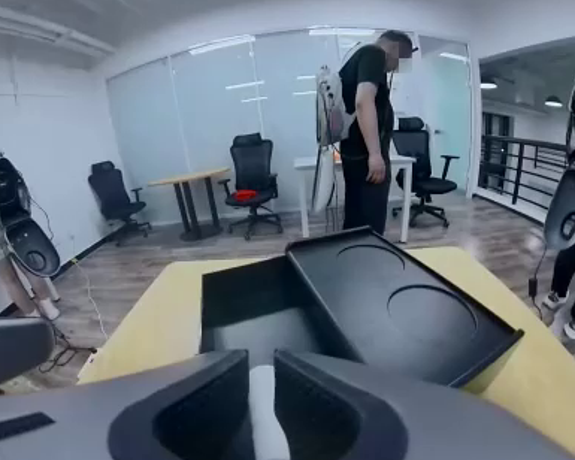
Operator: For this image, is the spot at <190, 163> less than 1.3 metres away from the camera?
1: No
2: Yes
Robot: 1
Operator: Is the camera more than 6 metres away from the spot at <291, 108>?
1: No
2: Yes
Robot: 1
Operator: What depth does the camera see the open black box at pixel <253, 303> at?
1: 0.29 metres
2: 0.17 metres
Robot: 1
Operator: I want the depth gap: how far behind the spot at <312, 245> is the spot at <420, 166>?
1: 2.15 metres
2: 3.34 metres
Robot: 1
Operator: Check whether the distance from the camera to the spot at <133, 190> exceeds 2 metres.
1: Yes
2: No
Robot: 1
Operator: For this image, determine the depth of the spot at <182, 78>.
1: 0.95 metres
2: 2.48 metres
3: 1.53 metres
Robot: 2
Operator: i need the depth for the spot at <127, 82>
1: 2.43 metres
2: 1.72 metres
Robot: 1
Operator: Estimate how far the open black box at pixel <253, 303> lies from the spot at <190, 163> in the physical scene.
1: 0.90 metres
2: 3.07 metres
3: 1.66 metres
4: 0.49 metres
Robot: 2
